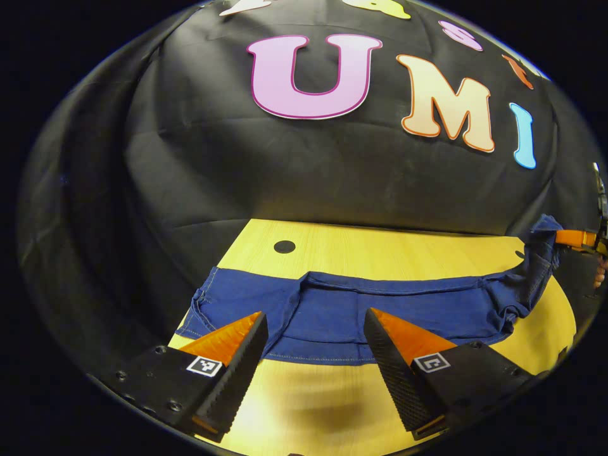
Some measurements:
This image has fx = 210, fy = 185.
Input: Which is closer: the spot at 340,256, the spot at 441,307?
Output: The spot at 441,307.
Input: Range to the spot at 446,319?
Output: ~9.9 inches.
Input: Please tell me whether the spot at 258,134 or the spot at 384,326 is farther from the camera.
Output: The spot at 258,134.
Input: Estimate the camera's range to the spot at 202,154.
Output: ~17.6 inches.
